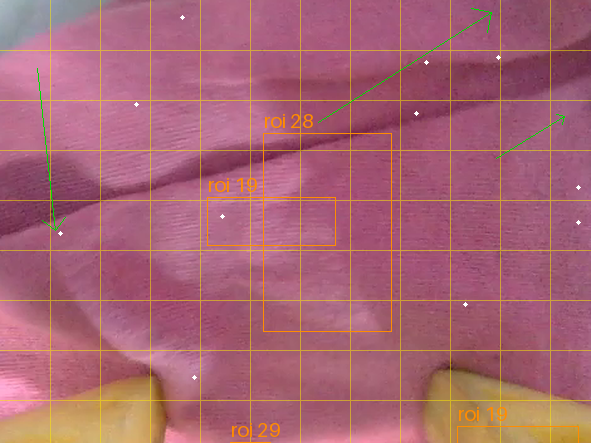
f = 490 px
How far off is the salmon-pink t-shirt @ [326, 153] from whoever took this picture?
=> 0.088 metres
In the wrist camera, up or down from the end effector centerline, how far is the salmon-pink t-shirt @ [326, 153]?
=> 0.043 metres up
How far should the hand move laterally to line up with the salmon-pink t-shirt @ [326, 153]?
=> 0.005 metres right
